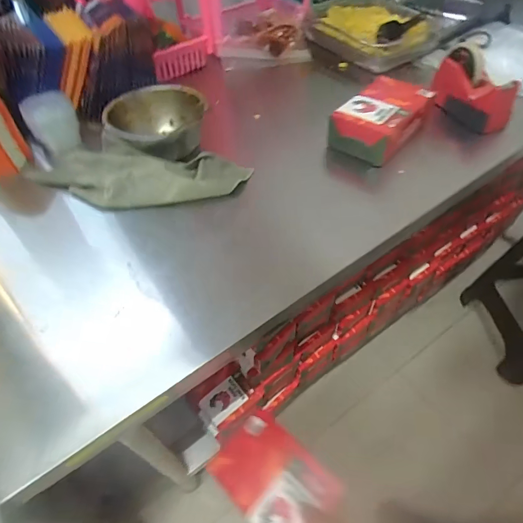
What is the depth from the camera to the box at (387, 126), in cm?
63.7
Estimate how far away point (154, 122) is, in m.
0.595
